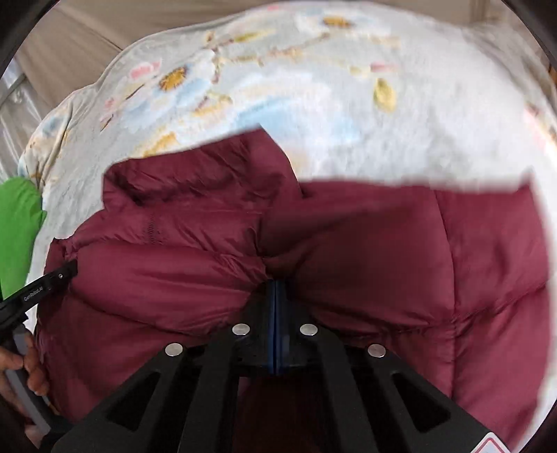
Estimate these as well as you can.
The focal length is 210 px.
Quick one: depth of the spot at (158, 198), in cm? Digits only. 14.9
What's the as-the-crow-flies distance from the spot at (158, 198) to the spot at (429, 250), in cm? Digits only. 18.7
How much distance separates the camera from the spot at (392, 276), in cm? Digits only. 9.3
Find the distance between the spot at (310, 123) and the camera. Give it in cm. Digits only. 17.6
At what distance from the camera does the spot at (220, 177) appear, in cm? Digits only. 13.9
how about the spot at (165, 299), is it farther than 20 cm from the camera no
